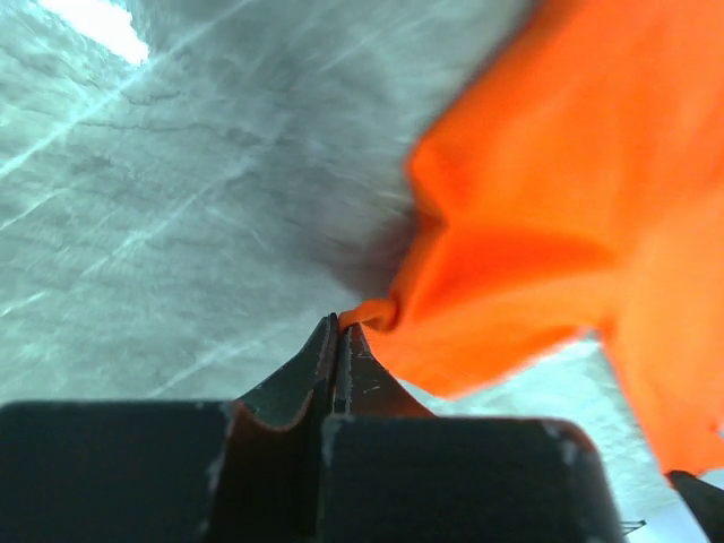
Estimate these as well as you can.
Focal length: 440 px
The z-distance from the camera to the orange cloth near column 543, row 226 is 0.184 m.
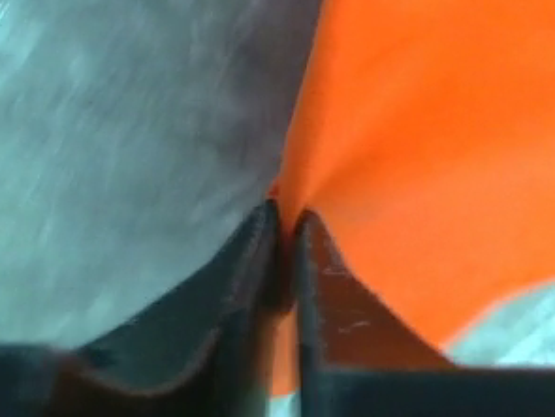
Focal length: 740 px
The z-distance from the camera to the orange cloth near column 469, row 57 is 0.211 m.
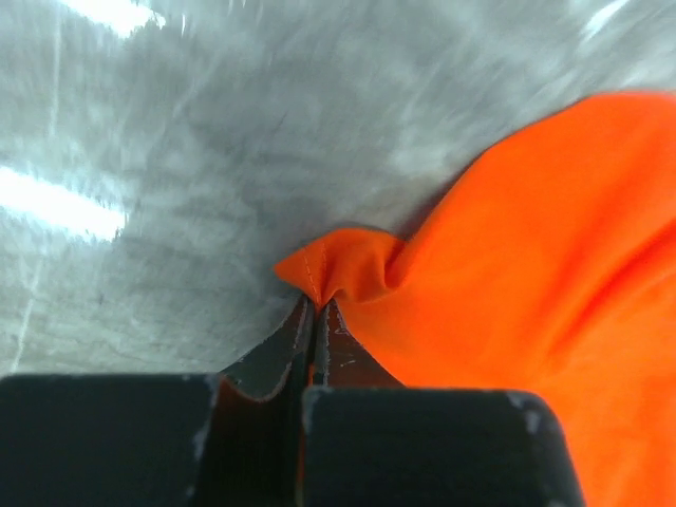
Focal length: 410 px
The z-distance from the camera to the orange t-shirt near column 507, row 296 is 0.181 m.
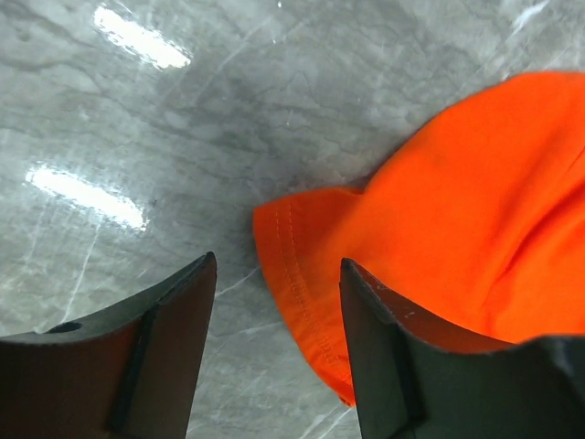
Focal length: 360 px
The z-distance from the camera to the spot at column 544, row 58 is 0.186 m.
